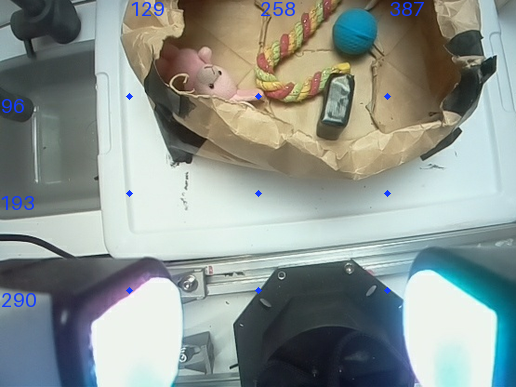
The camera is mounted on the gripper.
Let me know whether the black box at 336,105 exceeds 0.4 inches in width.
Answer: yes
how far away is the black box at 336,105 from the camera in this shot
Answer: 10.4 inches
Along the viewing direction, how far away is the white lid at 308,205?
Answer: 11.1 inches
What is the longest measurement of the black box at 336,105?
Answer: 2.3 inches
